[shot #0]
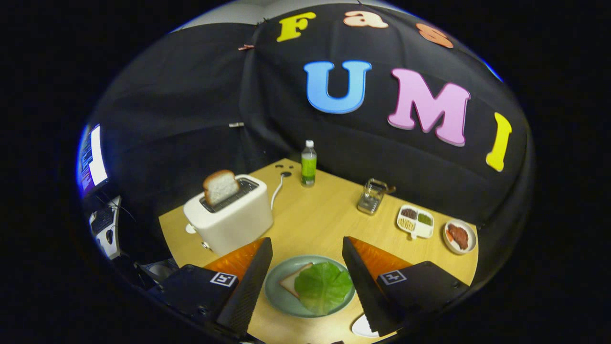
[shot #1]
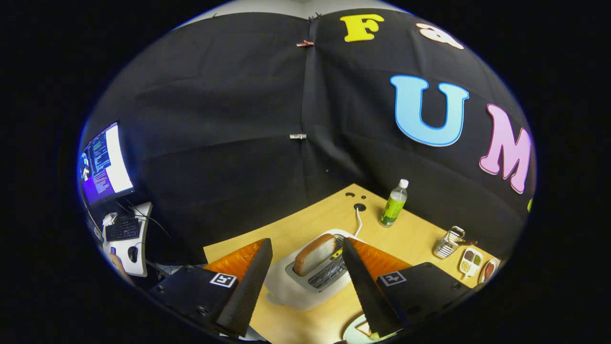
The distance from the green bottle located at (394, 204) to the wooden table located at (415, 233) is 17.9 cm.
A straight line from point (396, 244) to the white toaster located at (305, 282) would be 38.7 cm long.
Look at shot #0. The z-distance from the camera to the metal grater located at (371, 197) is 49.9 cm.
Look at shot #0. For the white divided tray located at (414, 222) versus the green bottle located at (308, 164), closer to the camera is the white divided tray.
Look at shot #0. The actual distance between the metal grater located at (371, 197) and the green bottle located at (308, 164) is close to 28.1 cm.
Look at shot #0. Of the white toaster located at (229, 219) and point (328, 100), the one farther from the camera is point (328, 100).
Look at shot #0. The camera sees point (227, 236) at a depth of 28.5 cm.
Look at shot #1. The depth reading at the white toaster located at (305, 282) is 19.8 cm.
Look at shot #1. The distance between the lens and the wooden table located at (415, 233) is 45.5 cm.
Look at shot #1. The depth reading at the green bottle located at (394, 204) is 48.0 cm.
